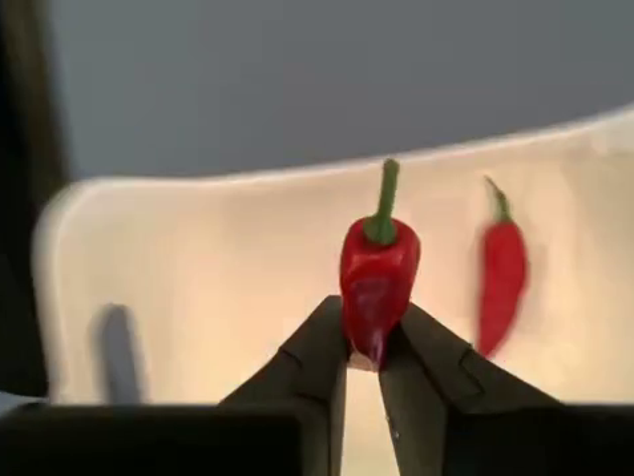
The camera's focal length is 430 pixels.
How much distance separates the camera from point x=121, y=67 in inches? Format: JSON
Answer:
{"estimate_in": 8.4}
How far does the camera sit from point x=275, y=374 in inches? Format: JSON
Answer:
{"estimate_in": 2.5}
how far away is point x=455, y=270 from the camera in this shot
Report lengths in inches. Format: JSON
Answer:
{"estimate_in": 7.1}
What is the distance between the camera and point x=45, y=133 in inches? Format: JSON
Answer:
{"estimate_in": 9.1}
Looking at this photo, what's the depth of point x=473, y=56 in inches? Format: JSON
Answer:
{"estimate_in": 6.7}
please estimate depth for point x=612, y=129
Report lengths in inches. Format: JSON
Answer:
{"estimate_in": 6.3}
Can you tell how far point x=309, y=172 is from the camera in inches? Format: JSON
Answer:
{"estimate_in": 7.6}
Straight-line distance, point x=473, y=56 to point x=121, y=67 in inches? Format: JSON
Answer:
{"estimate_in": 6.5}
